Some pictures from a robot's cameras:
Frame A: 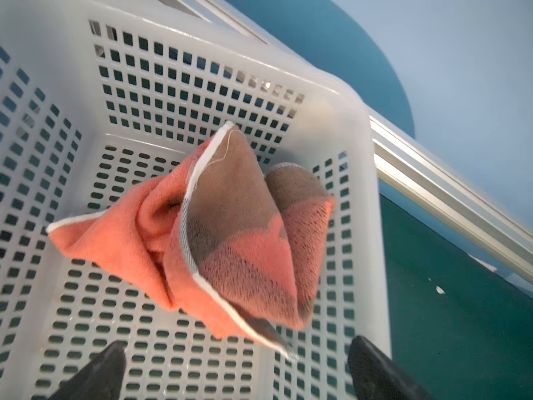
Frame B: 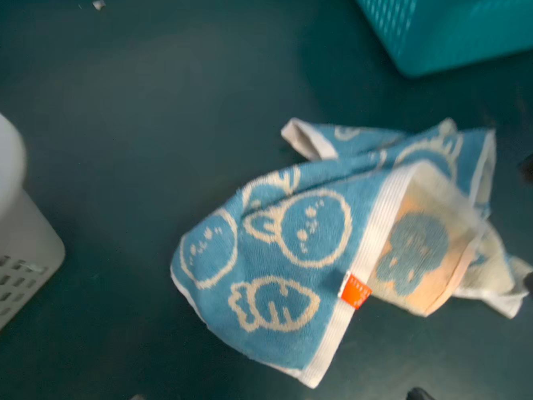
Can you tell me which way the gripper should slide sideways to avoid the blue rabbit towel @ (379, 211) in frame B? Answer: left
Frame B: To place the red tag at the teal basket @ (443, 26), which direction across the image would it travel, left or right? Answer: right
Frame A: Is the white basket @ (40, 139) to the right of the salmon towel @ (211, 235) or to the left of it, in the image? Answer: left
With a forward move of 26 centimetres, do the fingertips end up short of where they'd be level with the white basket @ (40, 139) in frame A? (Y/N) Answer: N
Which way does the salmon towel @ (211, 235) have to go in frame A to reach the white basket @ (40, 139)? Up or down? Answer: up
